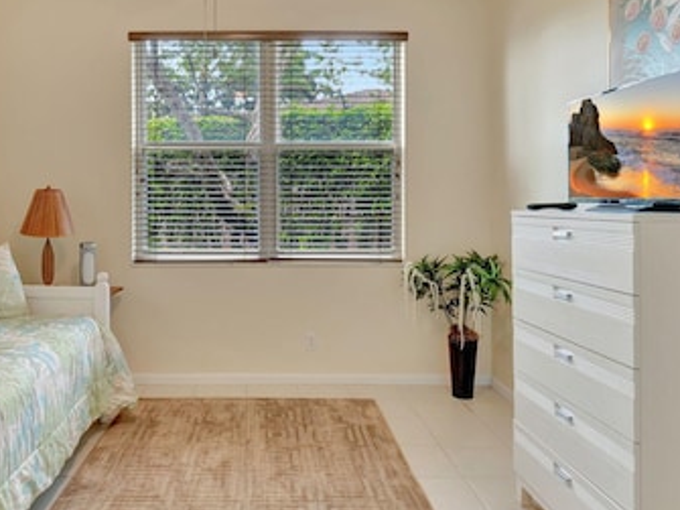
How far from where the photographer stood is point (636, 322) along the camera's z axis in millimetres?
1787

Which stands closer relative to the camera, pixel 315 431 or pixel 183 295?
pixel 315 431

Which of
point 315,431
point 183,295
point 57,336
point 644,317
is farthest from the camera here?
point 183,295

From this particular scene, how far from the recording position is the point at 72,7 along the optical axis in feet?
11.7

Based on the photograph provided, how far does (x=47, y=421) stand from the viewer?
7.68 feet

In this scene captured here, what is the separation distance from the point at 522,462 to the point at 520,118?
1.91m

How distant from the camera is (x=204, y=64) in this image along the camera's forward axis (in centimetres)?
372

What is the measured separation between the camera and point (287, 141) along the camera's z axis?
385 centimetres

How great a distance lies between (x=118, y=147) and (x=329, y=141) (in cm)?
138

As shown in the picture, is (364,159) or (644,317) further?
(364,159)

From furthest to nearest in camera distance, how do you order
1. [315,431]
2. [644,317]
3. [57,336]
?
1. [315,431]
2. [57,336]
3. [644,317]

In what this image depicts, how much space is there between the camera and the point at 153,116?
371 centimetres

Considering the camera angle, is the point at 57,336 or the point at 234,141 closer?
the point at 57,336

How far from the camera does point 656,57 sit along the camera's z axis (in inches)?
91.4

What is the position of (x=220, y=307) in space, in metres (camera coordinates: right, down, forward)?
(-0.79, 0.33, 3.83)

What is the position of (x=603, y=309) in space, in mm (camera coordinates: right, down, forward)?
(777, 154, 1925)

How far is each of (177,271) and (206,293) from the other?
23 cm

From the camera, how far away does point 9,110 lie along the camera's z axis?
357 centimetres

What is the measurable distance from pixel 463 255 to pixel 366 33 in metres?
1.57

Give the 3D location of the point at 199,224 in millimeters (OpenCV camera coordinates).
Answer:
(-929, -205, 3831)

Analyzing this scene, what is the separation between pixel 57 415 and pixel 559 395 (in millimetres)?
1957

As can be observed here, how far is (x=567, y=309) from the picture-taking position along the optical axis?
2.13 meters

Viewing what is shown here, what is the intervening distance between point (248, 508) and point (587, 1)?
266 centimetres
